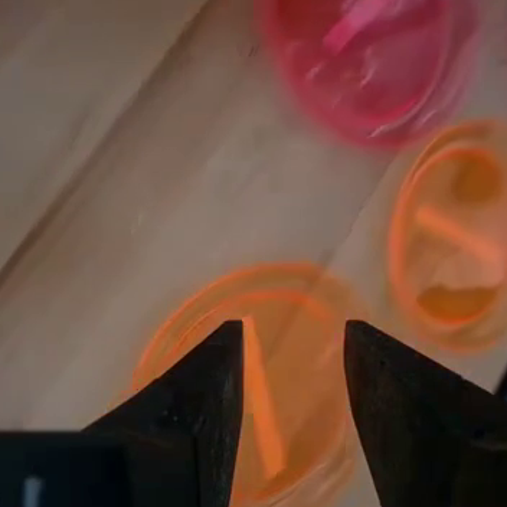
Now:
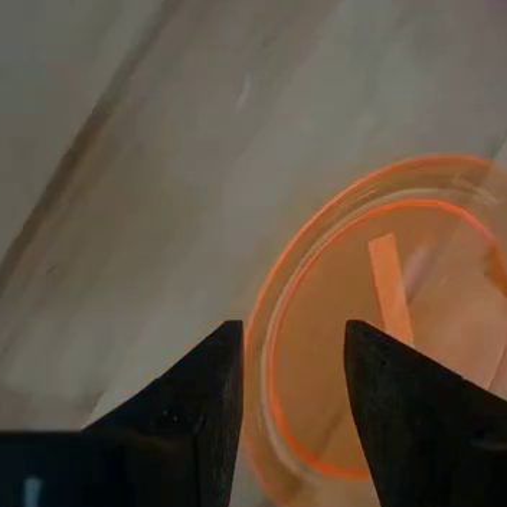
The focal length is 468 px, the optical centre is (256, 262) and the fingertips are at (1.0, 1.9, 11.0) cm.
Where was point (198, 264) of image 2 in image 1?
[105, 330]
